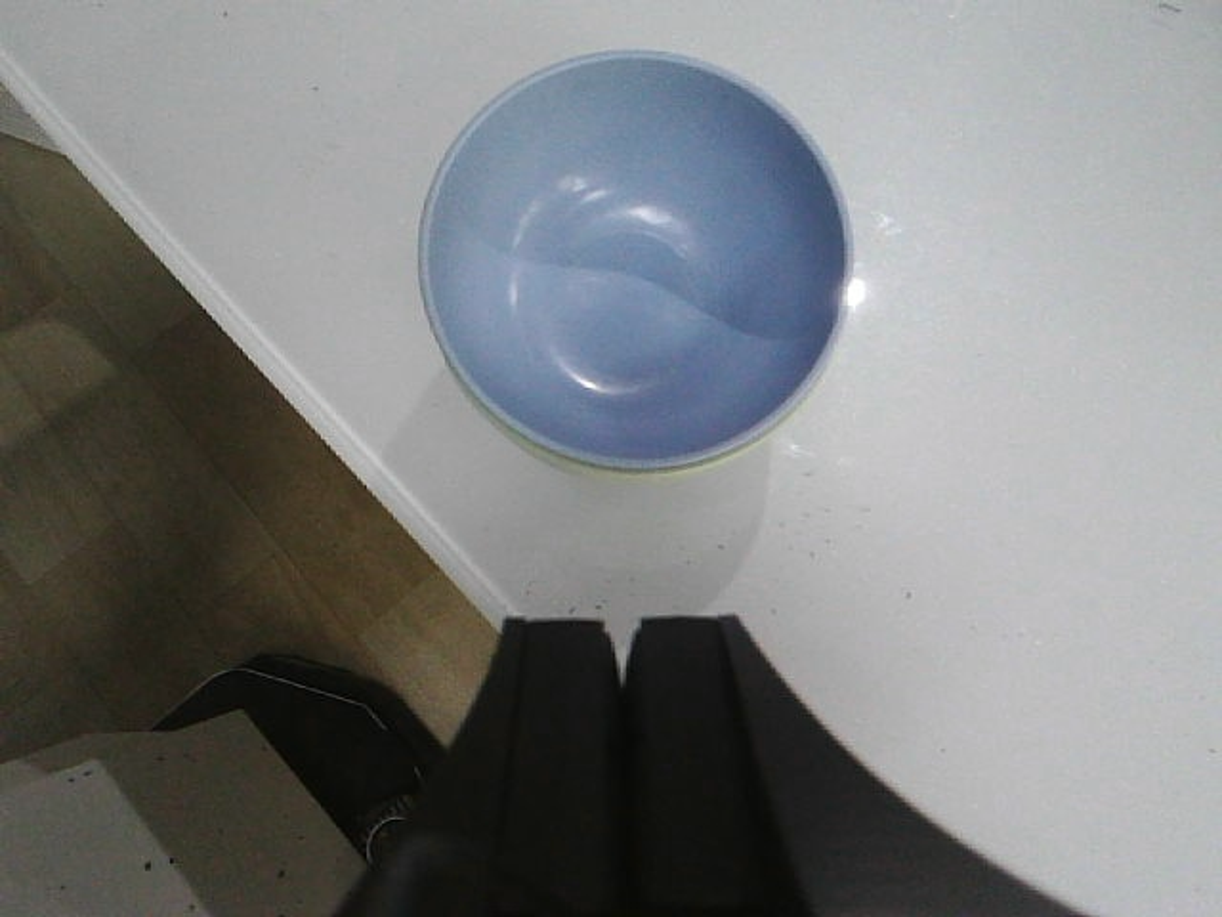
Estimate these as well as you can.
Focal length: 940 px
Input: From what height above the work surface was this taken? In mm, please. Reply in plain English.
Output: It's 325 mm up.
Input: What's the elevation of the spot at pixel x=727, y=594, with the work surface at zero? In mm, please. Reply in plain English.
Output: Its height is 0 mm.
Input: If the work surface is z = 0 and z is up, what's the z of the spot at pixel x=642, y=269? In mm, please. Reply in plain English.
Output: Its height is 20 mm.
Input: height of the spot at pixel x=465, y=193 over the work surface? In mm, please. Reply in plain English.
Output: It's 70 mm up.
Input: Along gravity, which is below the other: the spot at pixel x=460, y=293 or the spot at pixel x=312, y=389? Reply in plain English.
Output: It's the spot at pixel x=312, y=389.
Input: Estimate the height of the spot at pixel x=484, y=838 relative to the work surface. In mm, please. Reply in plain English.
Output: It's 240 mm up.
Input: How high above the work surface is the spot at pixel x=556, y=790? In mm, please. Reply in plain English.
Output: It's 236 mm up.
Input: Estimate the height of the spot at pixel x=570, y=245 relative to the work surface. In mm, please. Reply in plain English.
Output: It's 29 mm up.
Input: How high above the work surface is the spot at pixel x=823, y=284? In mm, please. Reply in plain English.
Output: Its height is 59 mm.
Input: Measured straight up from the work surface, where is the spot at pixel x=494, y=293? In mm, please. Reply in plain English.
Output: It's 40 mm up.
